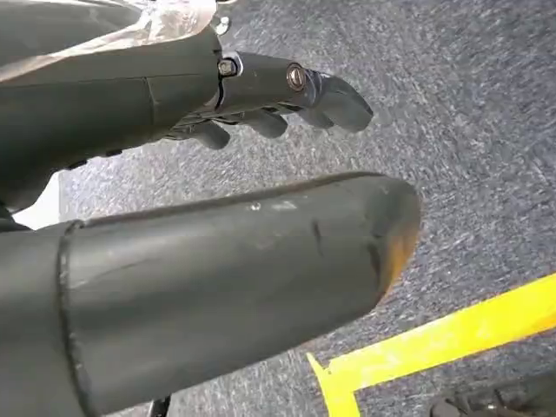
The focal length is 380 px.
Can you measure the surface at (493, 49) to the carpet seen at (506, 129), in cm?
14.7 centimetres.
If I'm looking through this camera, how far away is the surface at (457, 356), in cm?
56.3 centimetres.
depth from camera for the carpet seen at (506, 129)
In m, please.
0.589 metres.
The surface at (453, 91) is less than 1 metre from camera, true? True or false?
True.
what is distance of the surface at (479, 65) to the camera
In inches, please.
25.0 inches.
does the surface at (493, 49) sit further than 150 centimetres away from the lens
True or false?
False.
